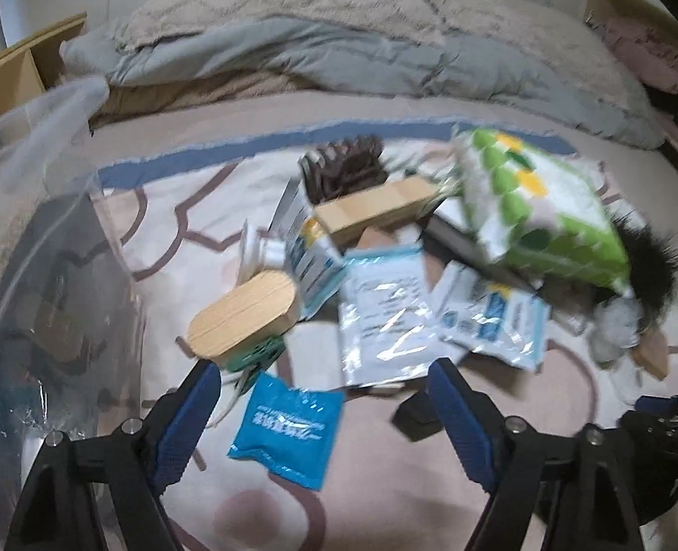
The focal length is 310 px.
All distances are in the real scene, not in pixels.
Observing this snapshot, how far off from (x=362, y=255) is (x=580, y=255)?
172 millimetres

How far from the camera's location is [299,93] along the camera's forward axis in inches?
19.33

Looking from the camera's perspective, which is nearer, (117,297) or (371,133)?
(117,297)

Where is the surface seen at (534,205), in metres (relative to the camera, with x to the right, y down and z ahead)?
(0.127, -0.045, 0.164)

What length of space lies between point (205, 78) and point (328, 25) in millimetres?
250

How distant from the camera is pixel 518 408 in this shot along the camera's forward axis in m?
0.18

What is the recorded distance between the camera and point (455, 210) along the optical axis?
23.4 cm

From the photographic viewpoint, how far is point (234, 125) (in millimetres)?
417

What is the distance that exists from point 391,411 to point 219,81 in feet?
1.96

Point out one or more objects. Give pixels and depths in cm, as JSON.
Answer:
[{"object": "blue packet", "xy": [286, 430], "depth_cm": 17.1}]

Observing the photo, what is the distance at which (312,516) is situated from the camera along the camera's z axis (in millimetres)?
146

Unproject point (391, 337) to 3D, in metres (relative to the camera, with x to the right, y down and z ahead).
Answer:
(0.035, 0.040, 0.195)

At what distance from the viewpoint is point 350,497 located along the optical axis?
15.4cm

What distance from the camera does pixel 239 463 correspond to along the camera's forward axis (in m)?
0.17

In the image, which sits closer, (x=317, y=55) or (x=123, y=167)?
(x=123, y=167)

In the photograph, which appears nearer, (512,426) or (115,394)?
(512,426)

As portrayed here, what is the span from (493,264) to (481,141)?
3.81 inches

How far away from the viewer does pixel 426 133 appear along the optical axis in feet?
1.27
